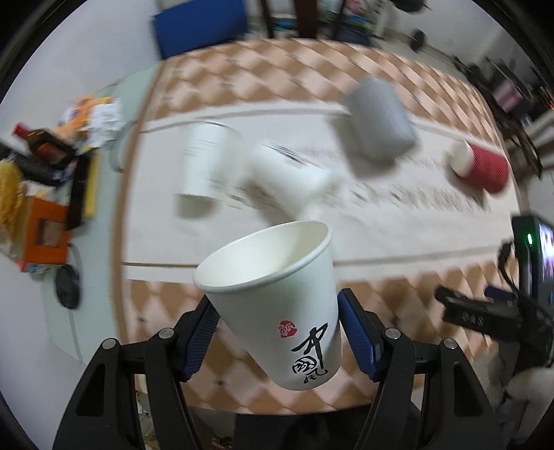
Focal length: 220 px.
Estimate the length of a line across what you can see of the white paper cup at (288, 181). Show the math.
Actual span ≈ 5.2 cm
Edges: (278, 203), (300, 158)
Span in the image = √((300 − 278)² + (203 − 158)²) = 50 px
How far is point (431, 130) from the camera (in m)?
0.28
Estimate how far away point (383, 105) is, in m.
0.20
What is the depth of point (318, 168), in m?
0.20
